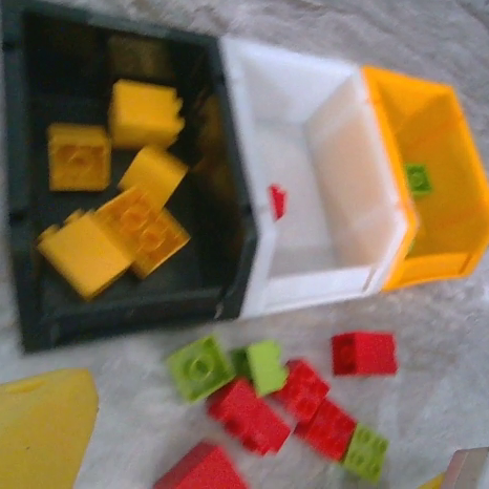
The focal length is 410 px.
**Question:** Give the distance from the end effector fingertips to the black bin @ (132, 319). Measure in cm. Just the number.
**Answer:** 16.4

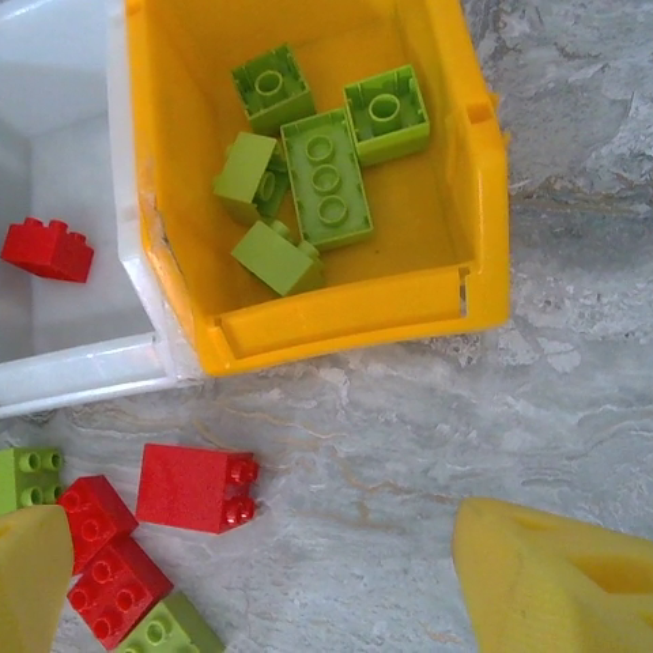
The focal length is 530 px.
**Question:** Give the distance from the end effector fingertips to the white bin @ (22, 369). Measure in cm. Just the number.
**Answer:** 17.7

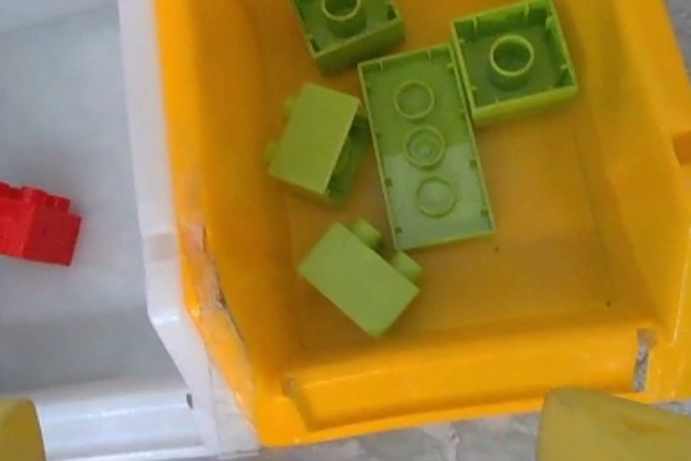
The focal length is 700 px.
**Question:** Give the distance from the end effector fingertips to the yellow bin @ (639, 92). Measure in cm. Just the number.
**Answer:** 11.4

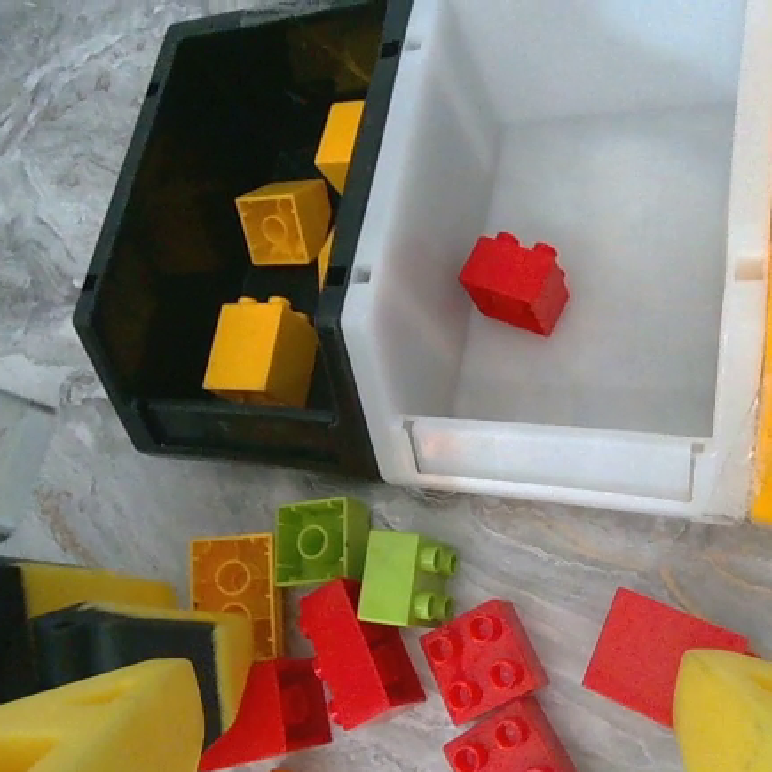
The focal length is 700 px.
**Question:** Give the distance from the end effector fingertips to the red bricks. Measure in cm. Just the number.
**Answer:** 14.5

